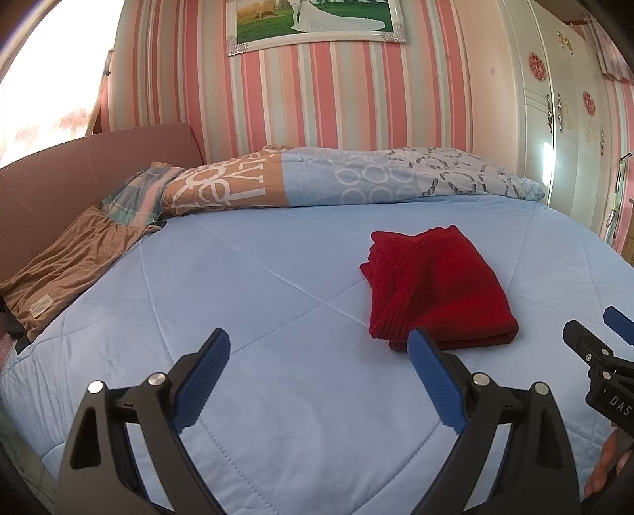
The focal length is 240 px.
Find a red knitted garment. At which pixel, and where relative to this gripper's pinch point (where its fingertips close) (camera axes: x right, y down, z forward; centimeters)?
[438, 291], offset (16.9, 0.9, 17.9)

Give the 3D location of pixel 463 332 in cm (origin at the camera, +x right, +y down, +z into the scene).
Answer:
(17.9, 8.8, 25.1)

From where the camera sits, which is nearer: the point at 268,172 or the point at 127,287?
the point at 127,287

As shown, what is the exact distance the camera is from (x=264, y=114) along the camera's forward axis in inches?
60.76

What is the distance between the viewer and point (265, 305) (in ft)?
1.288

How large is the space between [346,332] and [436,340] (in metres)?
0.123

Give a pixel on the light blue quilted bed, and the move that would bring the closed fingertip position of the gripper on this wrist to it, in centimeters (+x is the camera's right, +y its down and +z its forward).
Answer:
(277,285), offset (-7.2, 1.2, 31.6)

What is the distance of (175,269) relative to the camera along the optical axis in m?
0.533

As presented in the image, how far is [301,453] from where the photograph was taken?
17.8 centimetres

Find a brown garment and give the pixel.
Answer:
[67,266]

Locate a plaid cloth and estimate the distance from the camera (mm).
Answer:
[133,196], 905 mm

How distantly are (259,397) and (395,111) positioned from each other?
1.872 meters

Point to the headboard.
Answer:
(79, 166)

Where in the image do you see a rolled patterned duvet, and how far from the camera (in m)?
(337, 182), 0.834 m

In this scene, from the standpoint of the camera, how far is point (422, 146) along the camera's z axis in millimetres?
1600

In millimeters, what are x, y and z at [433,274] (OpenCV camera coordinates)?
(172, 21, 333)

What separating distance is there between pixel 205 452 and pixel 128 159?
55.15 inches

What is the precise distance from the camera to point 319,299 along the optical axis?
40.3 centimetres

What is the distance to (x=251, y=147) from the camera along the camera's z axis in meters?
1.669

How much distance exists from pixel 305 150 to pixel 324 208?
52.2 centimetres

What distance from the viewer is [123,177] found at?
90.5 cm

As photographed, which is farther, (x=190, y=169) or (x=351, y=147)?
(x=351, y=147)

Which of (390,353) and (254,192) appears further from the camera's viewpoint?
(254,192)
